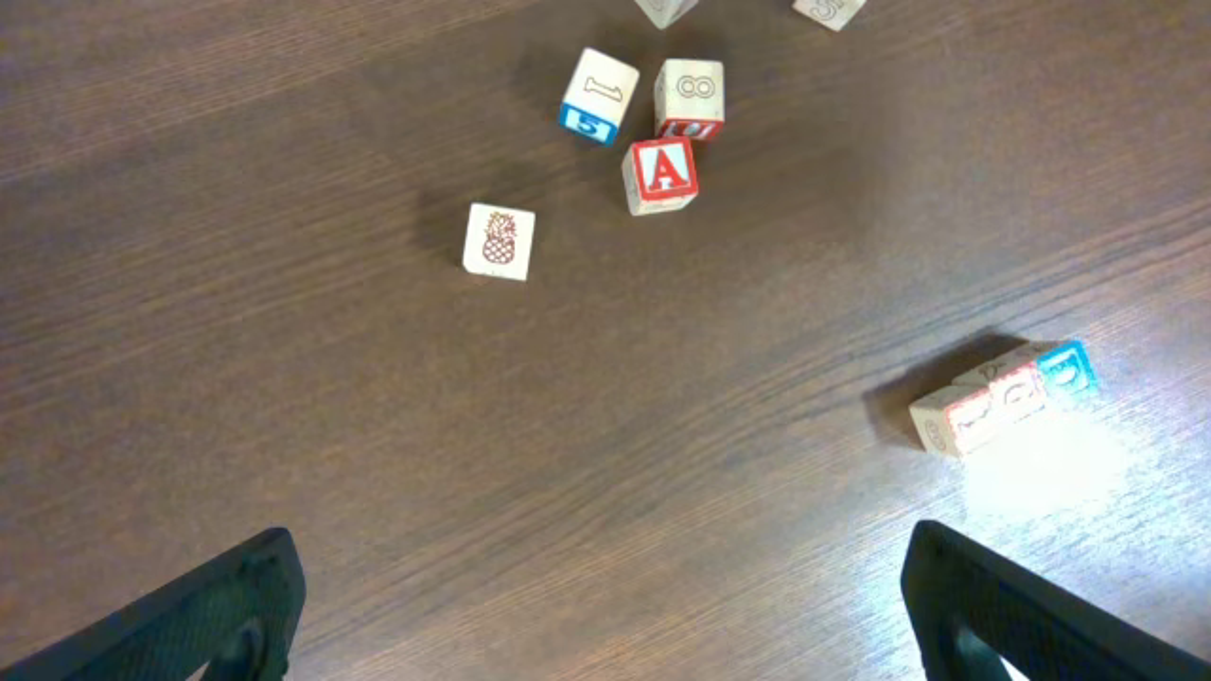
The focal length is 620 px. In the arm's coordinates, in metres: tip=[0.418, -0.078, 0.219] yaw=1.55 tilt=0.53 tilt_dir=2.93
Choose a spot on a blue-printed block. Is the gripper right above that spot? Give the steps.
Blue-printed block: pixel (591, 125)
Where the gripper would land: (556, 433)
Error right in the image ~ 0.015 m
Error up in the image ~ 0.157 m
Image right, in the arm's axes = (cos(yaw), sin(yaw)) = (cos(1.55), sin(1.55)) = (0.021, 1.000)
Image up, in the arm's axes = (-sin(yaw), cos(yaw)) = (-1.000, 0.021)
Move = error right * image right + error up * image up = 0.015 * (0.021, 1.000) + 0.157 * (-1.000, 0.021) = (-0.157, 0.018) m
New position = tip + move = (0.418, -0.078) + (-0.157, 0.018) = (0.261, -0.060) m
Length of the move = sqrt((-0.157)**2 + 0.018**2) = 0.158 m
Lined up (within 0.02 m)? 0.158 >= 0.02, so no
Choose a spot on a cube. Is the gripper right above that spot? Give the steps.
Cube: pixel (602, 84)
Where the gripper would land: (556, 433)
Error right in the image ~ 0.019 m
Error up in the image ~ 0.172 m
Image right, in the arm's axes = (cos(yaw), sin(yaw)) = (cos(1.55), sin(1.55)) = (0.021, 1.000)
Image up, in the arm's axes = (-sin(yaw), cos(yaw)) = (-1.000, 0.021)
Move = error right * image right + error up * image up = 0.019 * (0.021, 1.000) + 0.172 * (-1.000, 0.021) = (-0.172, 0.023) m
New position = tip + move = (0.418, -0.078) + (-0.172, 0.023) = (0.246, -0.055) m
Length of the move = sqrt((-0.172)**2 + 0.023**2) = 0.174 m
Lined up (within 0.02 m)? 0.174 >= 0.02, so no
